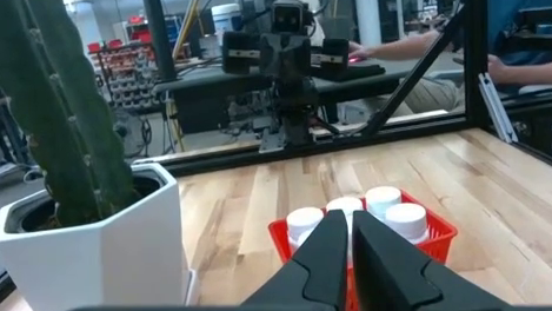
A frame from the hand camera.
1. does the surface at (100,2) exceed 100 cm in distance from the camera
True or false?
true
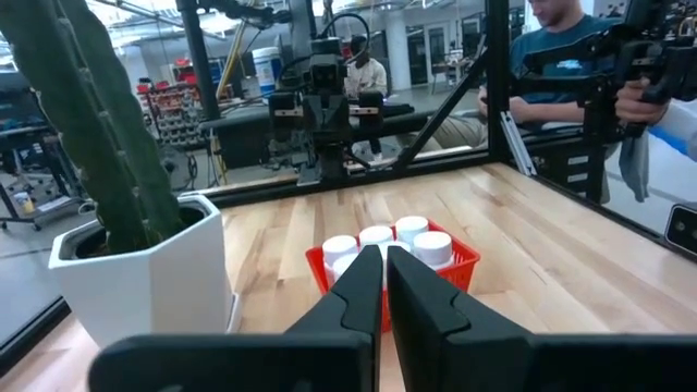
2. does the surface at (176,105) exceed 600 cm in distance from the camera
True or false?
false
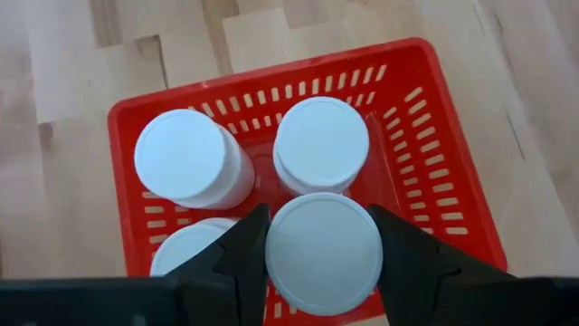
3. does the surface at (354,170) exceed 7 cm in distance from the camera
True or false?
true
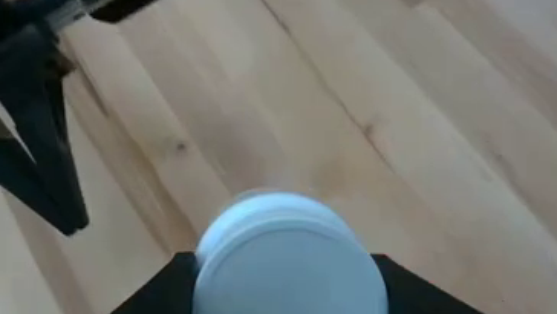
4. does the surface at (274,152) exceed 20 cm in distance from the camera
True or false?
true
